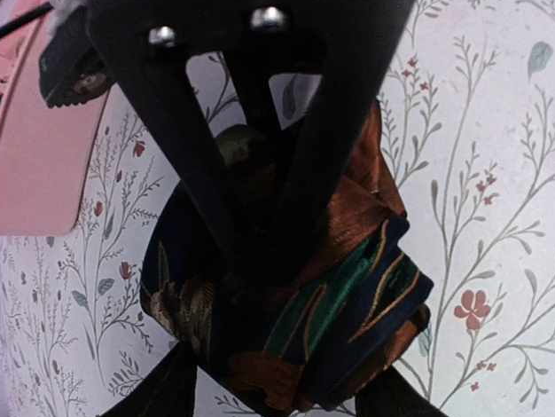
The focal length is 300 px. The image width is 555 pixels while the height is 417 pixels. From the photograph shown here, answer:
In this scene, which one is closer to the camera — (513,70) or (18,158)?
(513,70)

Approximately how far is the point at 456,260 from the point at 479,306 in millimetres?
21

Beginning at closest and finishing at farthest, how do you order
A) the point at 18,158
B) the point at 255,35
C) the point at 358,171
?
the point at 255,35, the point at 358,171, the point at 18,158

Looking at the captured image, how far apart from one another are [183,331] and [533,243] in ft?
0.435

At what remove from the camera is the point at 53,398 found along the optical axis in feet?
0.689

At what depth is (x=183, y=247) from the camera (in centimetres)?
9.0

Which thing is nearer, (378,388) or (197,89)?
(378,388)

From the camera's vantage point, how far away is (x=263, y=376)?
0.077 meters

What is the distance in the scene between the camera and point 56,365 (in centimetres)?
20.6

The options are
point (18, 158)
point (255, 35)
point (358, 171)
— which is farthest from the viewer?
point (18, 158)

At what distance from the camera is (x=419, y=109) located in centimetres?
11.3

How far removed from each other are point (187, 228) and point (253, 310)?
0.032m

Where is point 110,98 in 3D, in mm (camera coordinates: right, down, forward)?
(-131, -86, 201)

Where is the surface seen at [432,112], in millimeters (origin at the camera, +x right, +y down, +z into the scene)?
(65, -40, 111)

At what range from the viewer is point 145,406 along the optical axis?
0.183 feet

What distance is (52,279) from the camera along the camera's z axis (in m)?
0.213

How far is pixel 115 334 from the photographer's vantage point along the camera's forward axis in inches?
6.71

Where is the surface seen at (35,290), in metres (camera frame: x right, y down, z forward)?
(-0.242, 0.084, 0.229)

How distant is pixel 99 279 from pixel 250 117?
0.513ft

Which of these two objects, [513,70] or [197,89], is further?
[197,89]

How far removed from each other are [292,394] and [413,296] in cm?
4.3

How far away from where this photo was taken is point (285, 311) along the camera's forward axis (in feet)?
0.258
